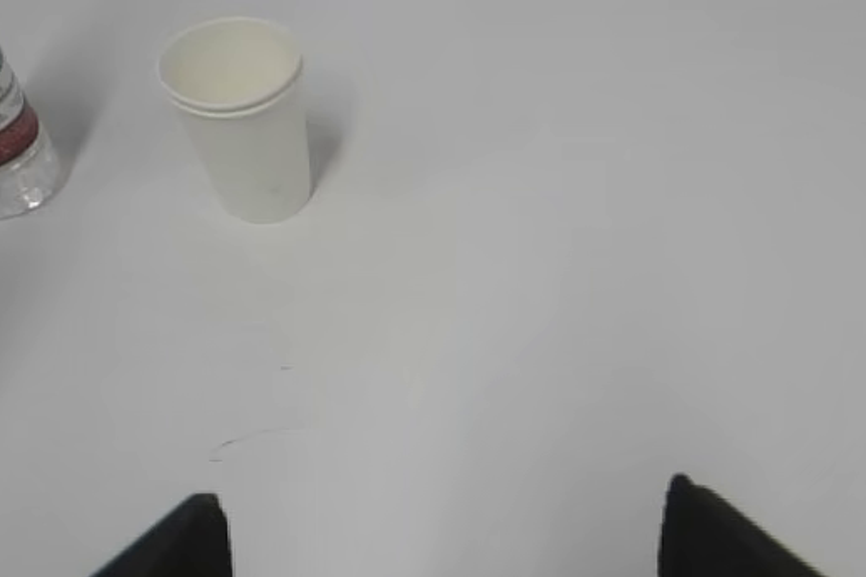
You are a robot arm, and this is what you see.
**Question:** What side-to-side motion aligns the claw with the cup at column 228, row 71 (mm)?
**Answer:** left by 109 millimetres

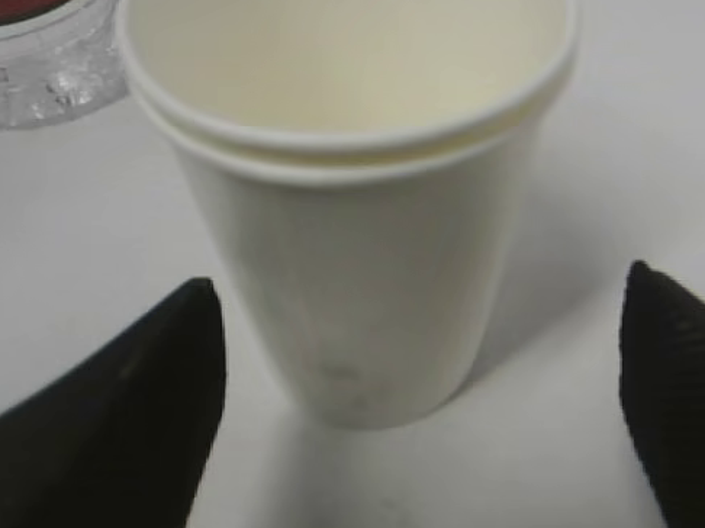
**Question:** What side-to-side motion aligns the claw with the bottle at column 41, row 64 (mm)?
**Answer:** left by 111 millimetres

